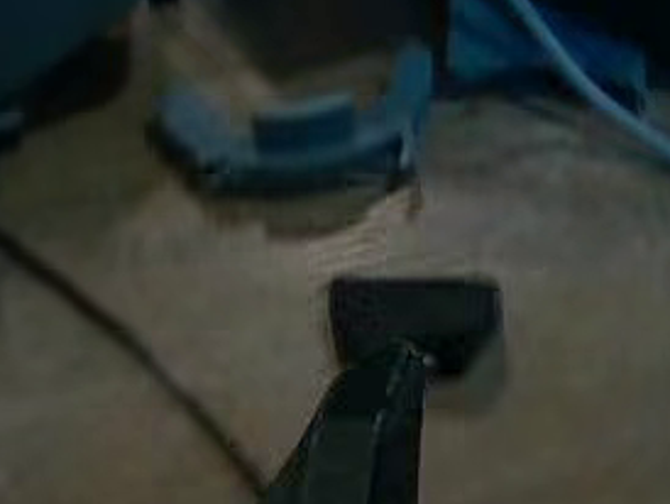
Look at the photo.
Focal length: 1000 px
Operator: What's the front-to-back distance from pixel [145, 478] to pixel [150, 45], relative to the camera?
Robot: Approximately 3.0 inches
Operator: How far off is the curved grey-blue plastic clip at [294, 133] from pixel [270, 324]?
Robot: Approximately 1.9 inches
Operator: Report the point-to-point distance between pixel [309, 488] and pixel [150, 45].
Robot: Approximately 8.2 inches
